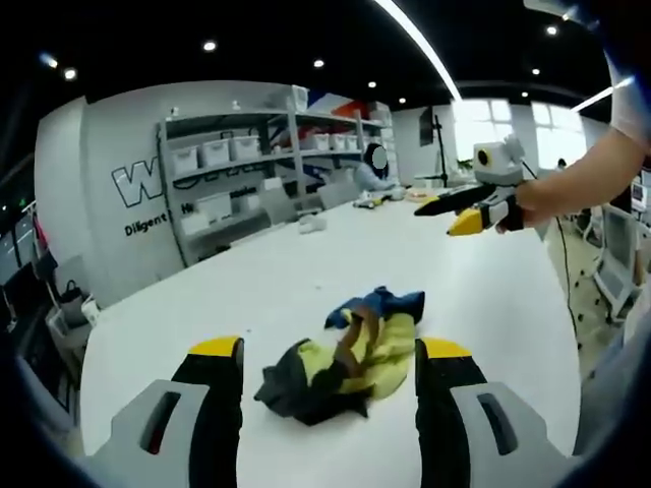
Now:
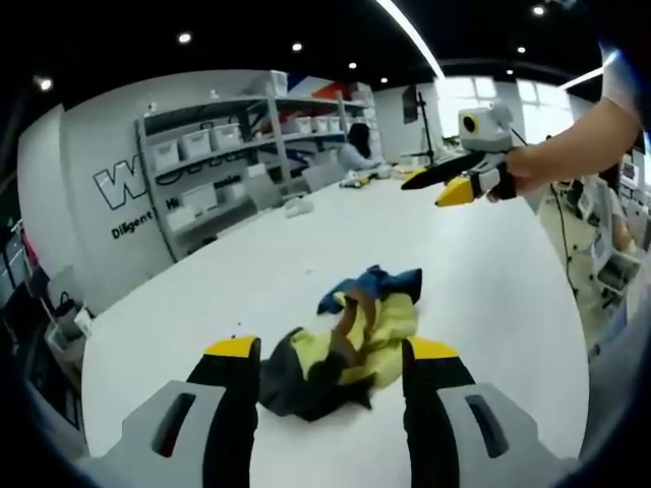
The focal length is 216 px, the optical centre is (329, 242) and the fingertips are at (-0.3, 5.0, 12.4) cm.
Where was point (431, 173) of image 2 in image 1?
[444, 202]
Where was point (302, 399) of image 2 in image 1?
[304, 403]
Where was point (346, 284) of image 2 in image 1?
[353, 302]
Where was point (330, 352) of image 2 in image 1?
[334, 361]
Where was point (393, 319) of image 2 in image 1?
[394, 337]
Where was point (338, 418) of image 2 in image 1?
[336, 424]
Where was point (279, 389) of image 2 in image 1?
[283, 393]
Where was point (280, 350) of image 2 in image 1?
[287, 358]
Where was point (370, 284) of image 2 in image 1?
[376, 303]
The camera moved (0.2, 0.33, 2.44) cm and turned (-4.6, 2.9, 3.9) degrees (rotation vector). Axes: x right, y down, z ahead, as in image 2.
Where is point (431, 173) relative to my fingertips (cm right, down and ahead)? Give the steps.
Same point in image 1: (444, 202)
Lens distortion: too large to triangulate
Depth by eye ≈ 26.3 cm
Right of the camera ≈ 14.1 cm
Down from the camera ≈ -9.6 cm
Offset = (right, down, depth) - fingertips = (14.1, -9.6, 26.3) - (-0.3, 5.0, 12.4) = (14.4, -14.6, 13.9) cm
Between the fingers? no
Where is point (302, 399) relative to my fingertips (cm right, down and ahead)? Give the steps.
Same point in image 1: (304, 403)
Lens distortion: too large to triangulate
Depth by eye ≈ 17.0 cm
Right of the camera ≈ -2.6 cm
Down from the camera ≈ 15.4 cm
Offset = (right, down, depth) - fingertips = (-2.6, 15.4, 17.0) - (-0.3, 5.0, 12.4) = (-2.3, 10.4, 4.6) cm
Between the fingers? no
